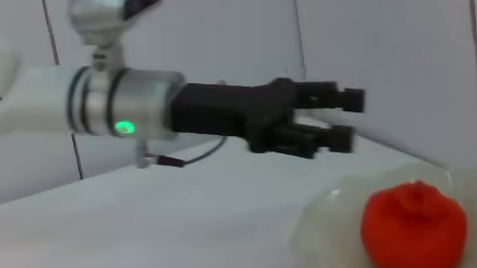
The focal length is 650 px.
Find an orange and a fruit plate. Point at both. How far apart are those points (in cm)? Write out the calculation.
Orange: at (413, 228), depth ≈ 51.0 cm
Fruit plate: at (336, 228), depth ≈ 57.8 cm
Offset in the image plane ≈ 5.6 cm
Depth offset = 57.8 − 51.0 = 6.8 cm
Total distance = √(offset in the image plane² + depth offset²) = √(5.6² + 6.8²) = 8.8 cm
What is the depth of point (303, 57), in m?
1.00
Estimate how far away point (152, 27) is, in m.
0.89
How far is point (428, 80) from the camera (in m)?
0.73
